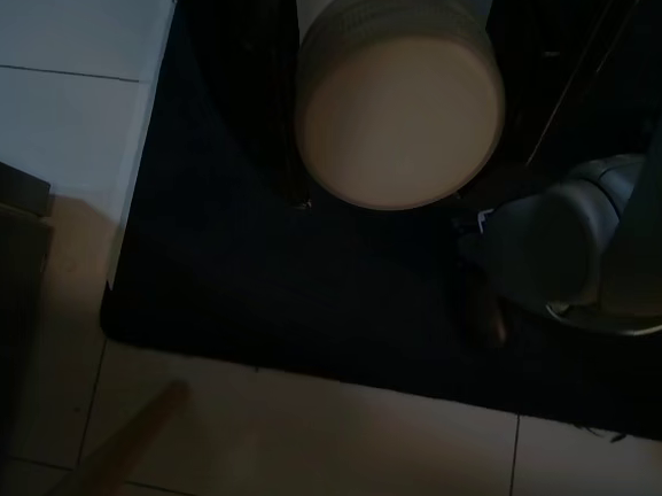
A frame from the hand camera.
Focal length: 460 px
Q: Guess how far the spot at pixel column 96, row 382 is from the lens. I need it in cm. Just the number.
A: 64.7
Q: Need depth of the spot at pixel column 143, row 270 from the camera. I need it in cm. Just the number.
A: 66.4
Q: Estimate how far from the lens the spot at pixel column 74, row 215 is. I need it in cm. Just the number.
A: 69.3
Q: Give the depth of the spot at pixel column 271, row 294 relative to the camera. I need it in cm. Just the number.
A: 62.8
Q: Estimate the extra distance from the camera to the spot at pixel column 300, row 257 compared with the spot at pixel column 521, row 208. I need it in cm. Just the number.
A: 31.2
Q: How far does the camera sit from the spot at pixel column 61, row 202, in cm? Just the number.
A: 70.0
